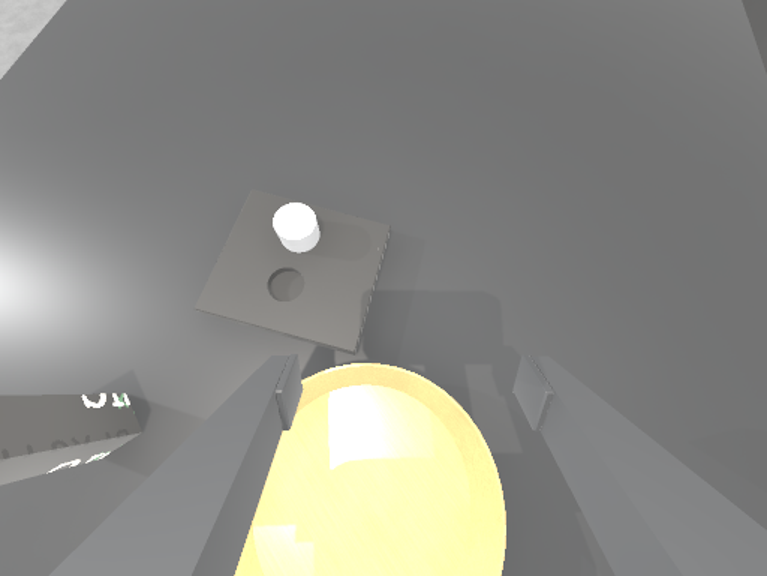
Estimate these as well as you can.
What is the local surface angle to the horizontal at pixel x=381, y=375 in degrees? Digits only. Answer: 63
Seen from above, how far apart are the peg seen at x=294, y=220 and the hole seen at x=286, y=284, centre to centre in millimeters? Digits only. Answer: 27
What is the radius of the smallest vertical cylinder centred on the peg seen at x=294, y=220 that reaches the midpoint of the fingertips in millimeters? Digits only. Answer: 85
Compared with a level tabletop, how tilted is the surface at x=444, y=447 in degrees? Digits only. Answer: 0
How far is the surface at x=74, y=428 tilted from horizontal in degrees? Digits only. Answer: 90
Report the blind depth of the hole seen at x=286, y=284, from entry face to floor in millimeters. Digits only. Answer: 5
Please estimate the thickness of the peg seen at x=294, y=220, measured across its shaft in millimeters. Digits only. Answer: 20
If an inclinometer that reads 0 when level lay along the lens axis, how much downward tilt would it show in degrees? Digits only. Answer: 71
